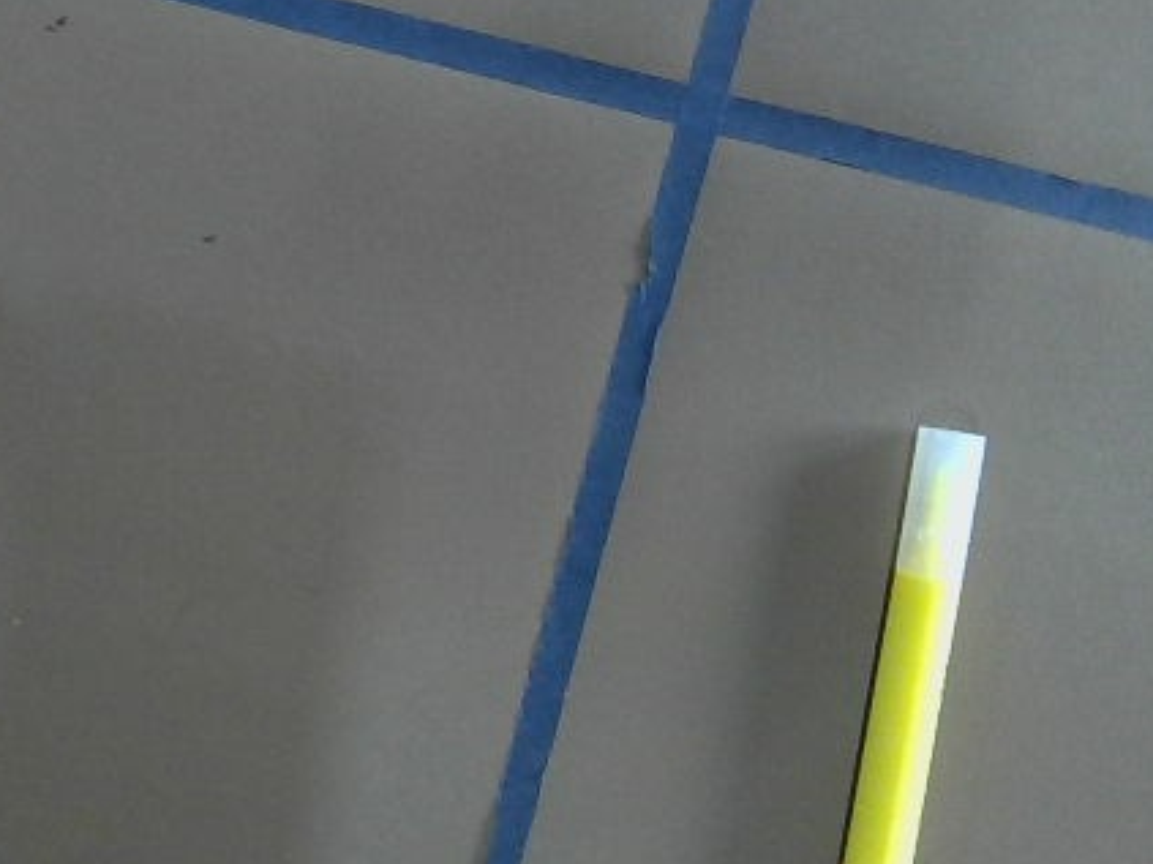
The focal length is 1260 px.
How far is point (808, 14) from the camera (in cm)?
30.8
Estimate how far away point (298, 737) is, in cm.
31.7
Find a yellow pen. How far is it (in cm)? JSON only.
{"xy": [903, 739], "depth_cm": 30.5}
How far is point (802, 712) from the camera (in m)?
0.313
